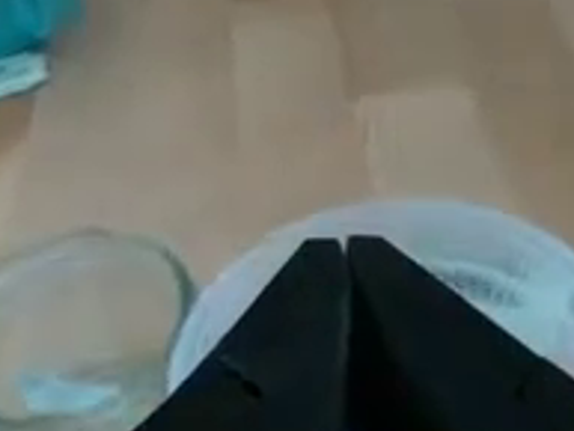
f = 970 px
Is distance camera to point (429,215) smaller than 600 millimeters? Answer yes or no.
yes
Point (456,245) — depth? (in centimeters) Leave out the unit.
26.3
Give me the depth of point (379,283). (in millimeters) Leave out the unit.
93
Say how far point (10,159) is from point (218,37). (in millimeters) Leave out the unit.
116
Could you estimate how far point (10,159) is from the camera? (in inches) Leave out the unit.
15.9
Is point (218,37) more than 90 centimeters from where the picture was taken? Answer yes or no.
no
